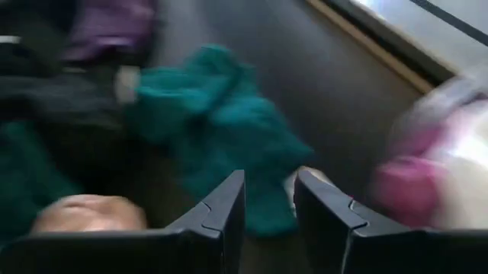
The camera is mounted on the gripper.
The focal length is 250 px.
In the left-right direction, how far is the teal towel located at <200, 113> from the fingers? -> 6.0 centimetres to the left
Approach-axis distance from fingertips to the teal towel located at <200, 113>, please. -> 15.9 centimetres
